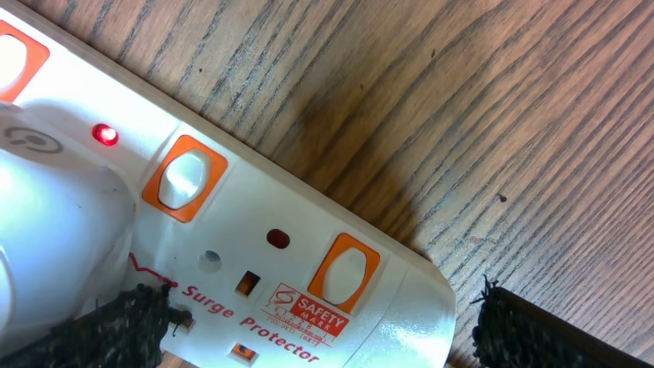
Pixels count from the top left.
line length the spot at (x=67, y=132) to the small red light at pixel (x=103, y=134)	0.3 inches.
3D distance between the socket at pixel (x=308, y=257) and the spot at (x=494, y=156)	2.9 inches.
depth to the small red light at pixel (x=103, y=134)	3.5 inches.
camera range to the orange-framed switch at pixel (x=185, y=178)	3.7 inches.
